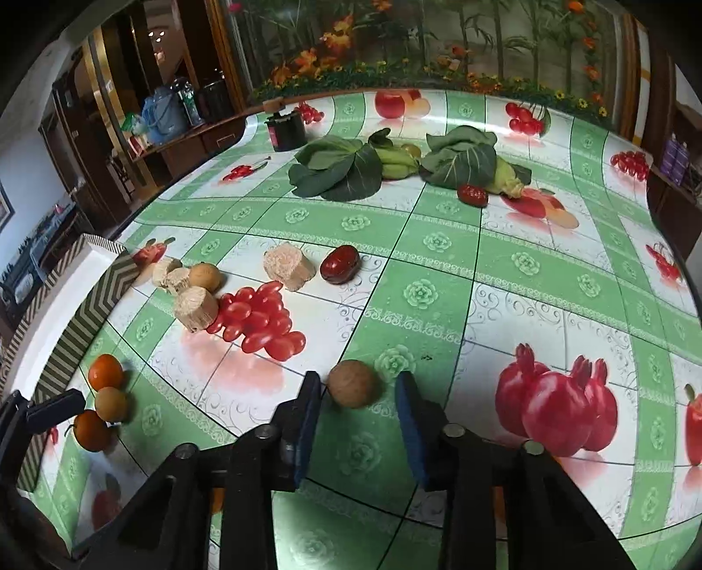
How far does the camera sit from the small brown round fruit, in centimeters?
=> 11.5
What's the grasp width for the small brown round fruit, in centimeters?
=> 2.4
